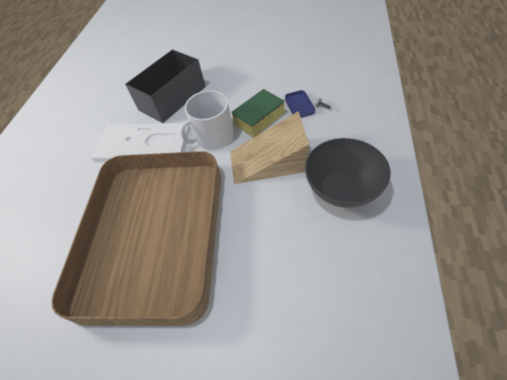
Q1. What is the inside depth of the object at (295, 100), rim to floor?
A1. 0.9 centimetres

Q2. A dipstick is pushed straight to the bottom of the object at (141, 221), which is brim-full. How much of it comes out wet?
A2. 4.3 centimetres

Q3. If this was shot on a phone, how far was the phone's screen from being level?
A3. 35 degrees

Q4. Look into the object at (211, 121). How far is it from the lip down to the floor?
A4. 8.3 centimetres

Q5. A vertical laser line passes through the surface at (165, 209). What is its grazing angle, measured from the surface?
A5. 90 degrees

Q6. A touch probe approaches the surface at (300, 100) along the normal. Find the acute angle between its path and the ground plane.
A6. 90 degrees

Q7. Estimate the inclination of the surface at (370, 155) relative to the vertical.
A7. 21 degrees

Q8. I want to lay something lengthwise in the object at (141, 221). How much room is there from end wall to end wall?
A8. 30.1 centimetres

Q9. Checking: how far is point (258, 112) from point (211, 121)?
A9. 11.6 centimetres

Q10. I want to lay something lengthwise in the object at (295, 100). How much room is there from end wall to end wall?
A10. 7.4 centimetres

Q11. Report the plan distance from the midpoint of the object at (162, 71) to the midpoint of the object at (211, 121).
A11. 17.8 centimetres

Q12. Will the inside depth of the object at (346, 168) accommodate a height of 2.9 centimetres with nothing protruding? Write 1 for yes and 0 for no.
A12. 1

